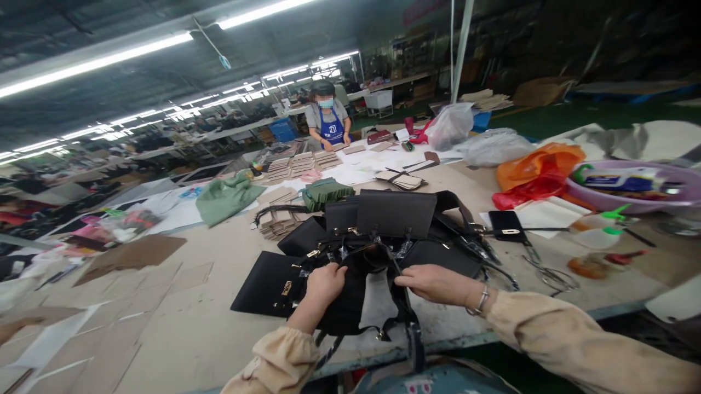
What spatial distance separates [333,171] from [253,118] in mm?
4290

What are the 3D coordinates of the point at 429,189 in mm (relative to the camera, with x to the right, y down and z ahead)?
(428, -83, 861)

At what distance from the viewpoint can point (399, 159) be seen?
118.5cm

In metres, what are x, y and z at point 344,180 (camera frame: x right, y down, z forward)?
(-0.007, -0.190, 1.123)

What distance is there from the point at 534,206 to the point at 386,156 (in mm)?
894

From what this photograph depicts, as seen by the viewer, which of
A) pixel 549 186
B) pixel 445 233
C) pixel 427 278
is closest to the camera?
pixel 427 278

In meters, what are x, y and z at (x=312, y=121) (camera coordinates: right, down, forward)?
(-0.296, -0.955, 1.510)

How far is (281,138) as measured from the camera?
12.884 feet

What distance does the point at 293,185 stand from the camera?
1.227m

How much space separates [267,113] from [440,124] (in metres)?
4.692

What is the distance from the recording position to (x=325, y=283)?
0.333 metres

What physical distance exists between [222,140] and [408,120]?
636.2 centimetres

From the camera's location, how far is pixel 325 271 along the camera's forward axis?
35.4cm

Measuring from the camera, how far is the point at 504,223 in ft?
2.086

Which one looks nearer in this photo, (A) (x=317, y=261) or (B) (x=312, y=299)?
(B) (x=312, y=299)

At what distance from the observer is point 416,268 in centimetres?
33.3

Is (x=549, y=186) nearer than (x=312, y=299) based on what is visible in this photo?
No

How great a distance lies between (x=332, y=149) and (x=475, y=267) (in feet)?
4.942

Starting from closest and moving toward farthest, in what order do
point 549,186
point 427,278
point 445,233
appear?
point 427,278, point 445,233, point 549,186

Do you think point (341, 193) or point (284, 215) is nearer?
point (284, 215)

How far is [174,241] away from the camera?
1.036 m

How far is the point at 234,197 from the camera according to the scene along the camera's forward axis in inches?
46.53

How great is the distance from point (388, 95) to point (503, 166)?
4.043 metres
